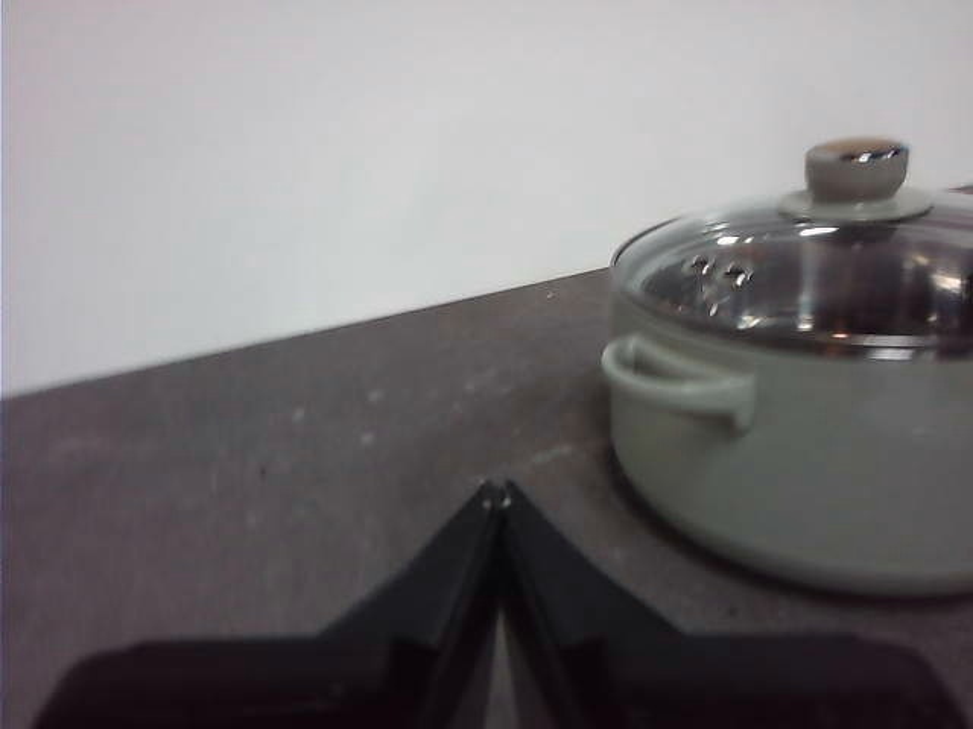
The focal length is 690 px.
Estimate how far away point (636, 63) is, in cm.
73.6
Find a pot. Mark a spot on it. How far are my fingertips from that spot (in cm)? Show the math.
Where the fingertips would meet: pixel (497, 504), depth ≈ 13.3 cm
Pot: pixel (821, 471), depth ≈ 28.3 cm
Ahead = object depth − fingertip depth = 28.3 − 13.3 = 15.0 cm
Right of the fingertips ≈ 13.2 cm
Down from the fingertips ≈ 1.6 cm
Total distance = √(ahead² + right² + down²) = √(15.0² + 13.2² + 1.6²) = 20.0 cm
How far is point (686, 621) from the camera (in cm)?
32.8
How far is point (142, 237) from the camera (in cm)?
65.4
